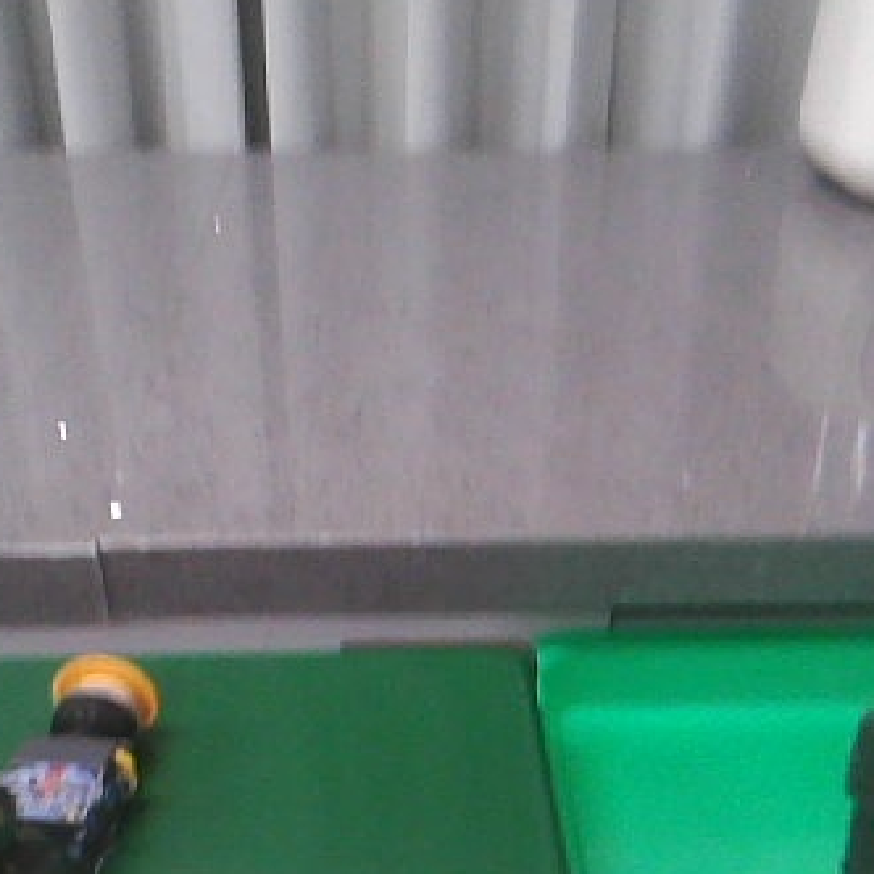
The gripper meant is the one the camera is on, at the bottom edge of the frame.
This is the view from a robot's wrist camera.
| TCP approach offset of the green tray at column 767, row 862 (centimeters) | 35 |
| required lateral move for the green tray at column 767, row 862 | right |
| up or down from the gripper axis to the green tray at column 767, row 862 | down |
